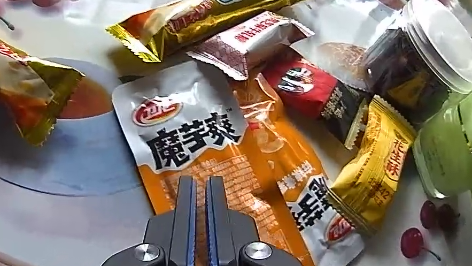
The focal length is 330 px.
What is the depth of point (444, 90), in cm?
15.4
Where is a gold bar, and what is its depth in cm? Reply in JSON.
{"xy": [210, 14], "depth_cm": 16.6}
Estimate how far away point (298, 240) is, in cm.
13.0
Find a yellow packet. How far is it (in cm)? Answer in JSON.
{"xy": [370, 173], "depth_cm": 14.1}
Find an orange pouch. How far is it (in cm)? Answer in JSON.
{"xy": [232, 173], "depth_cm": 13.9}
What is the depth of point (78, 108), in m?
0.144
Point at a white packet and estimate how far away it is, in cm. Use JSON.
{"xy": [254, 38], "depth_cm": 16.3}
